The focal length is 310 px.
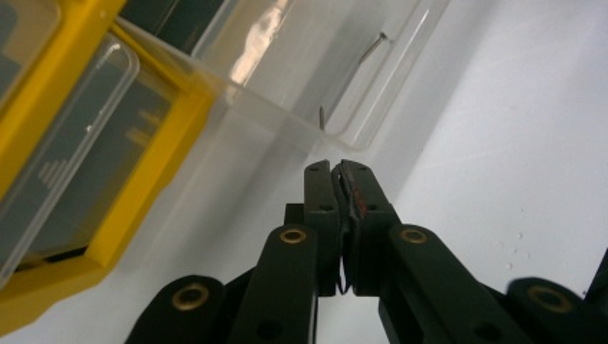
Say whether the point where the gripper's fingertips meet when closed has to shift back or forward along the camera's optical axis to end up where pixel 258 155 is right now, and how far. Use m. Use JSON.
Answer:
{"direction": "forward", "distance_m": 0.109}

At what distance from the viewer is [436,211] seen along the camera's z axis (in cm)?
22.1

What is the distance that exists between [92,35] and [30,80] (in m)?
0.025

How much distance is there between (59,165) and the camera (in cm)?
12.1

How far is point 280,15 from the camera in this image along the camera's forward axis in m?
0.229

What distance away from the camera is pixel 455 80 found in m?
0.228

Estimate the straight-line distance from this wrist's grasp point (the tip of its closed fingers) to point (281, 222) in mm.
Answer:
111

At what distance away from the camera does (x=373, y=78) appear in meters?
0.227

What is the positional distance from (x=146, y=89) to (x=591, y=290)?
0.315 meters

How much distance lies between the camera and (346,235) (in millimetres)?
81

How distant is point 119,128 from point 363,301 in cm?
18.7

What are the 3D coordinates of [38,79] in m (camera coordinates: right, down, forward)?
(-0.089, -0.031, 0.103)

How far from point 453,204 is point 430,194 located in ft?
0.058

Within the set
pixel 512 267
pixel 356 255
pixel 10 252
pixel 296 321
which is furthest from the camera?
pixel 512 267

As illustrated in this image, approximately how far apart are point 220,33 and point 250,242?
0.153 meters

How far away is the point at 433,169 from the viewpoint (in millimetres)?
223

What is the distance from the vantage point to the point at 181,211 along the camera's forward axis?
219mm

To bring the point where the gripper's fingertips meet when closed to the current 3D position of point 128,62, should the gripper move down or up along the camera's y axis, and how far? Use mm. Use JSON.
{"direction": "up", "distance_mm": 51}

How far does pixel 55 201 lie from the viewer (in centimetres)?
12.5

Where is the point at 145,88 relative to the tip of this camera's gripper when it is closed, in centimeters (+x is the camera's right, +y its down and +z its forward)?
(-9.4, -5.2, 5.1)

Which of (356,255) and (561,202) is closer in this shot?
(356,255)

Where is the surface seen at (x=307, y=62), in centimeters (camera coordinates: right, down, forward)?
(0.2, -8.1, 22.8)

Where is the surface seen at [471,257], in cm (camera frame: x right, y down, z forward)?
(11.8, 6.0, 21.8)

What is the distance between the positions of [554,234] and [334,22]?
8.65 inches

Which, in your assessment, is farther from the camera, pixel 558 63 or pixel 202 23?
pixel 558 63

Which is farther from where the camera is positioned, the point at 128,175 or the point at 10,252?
the point at 128,175

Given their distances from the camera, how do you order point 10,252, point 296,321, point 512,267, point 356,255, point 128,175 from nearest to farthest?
point 296,321
point 356,255
point 10,252
point 128,175
point 512,267
